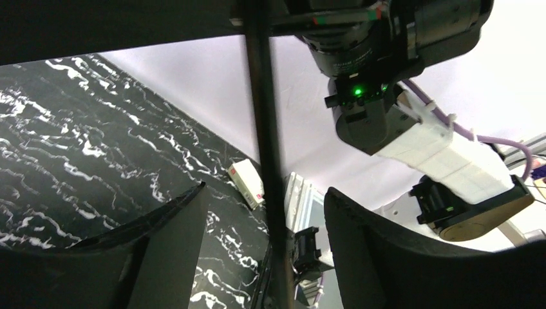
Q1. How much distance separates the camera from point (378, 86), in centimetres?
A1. 22.4 cm, roughly.

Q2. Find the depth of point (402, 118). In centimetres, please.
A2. Around 25.0 cm.

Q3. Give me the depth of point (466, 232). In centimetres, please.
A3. Estimated at 37.6 cm.

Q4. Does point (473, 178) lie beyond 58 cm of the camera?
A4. nope

